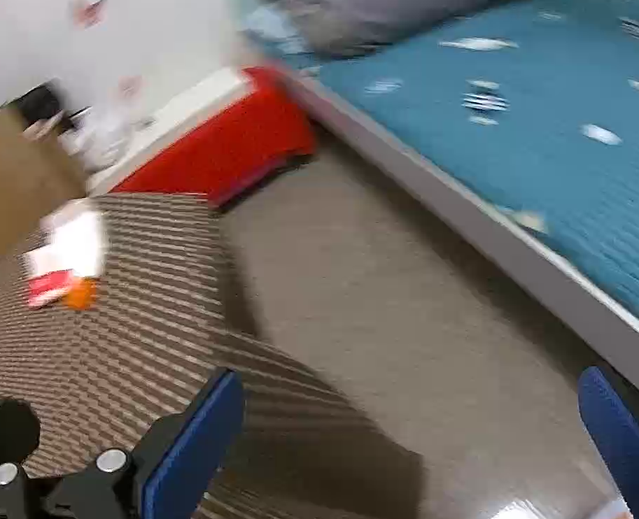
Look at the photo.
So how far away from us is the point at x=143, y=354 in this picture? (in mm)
264 mm
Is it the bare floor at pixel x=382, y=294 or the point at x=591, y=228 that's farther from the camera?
the bare floor at pixel x=382, y=294
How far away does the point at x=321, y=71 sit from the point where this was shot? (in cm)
108.4 cm
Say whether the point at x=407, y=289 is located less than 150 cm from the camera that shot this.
yes
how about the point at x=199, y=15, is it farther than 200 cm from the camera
no
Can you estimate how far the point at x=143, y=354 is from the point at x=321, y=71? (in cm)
99.9 cm
